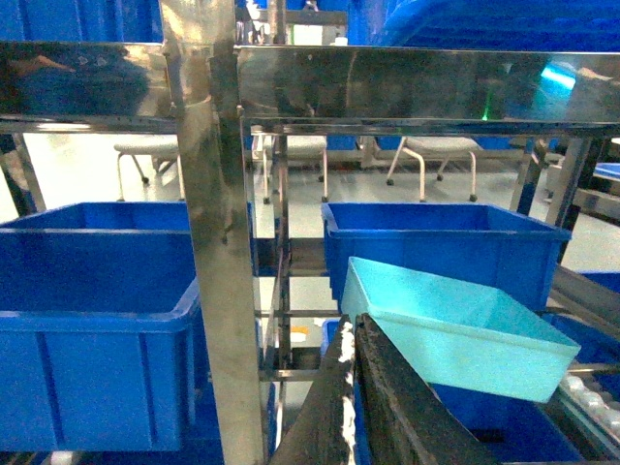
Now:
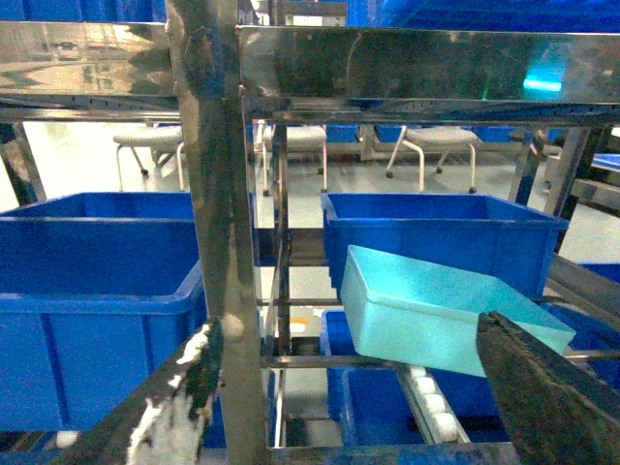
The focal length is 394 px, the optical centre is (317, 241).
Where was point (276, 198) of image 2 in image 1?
[276, 207]
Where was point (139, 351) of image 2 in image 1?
[136, 370]
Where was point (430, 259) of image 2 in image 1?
[432, 270]
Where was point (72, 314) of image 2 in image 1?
[68, 333]
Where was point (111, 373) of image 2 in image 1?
[108, 393]
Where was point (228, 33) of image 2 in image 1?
[226, 53]
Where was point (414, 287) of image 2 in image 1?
[415, 300]
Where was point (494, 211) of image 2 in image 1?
[496, 222]
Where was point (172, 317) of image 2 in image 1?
[171, 335]
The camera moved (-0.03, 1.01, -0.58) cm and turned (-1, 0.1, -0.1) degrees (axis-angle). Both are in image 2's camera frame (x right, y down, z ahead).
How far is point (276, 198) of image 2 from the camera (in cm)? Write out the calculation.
In image 1: (276, 207)
Lens distortion: small
Without the rotation = (276, 207) rotated by (1, -0.1, 0.1) degrees = (275, 200)
Disparity in y = 200 - 198 = 2 px, too small to triangulate
Estimated depth ≈ 98.5 cm
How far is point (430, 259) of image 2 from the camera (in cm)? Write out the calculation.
In image 1: (432, 270)
Lens distortion: small
Without the rotation = (432, 270) rotated by (1, -0.1, 0.1) degrees = (431, 263)
Disparity in y = 263 - 259 = 4 px, too small to triangulate
Estimated depth ≈ 79.1 cm
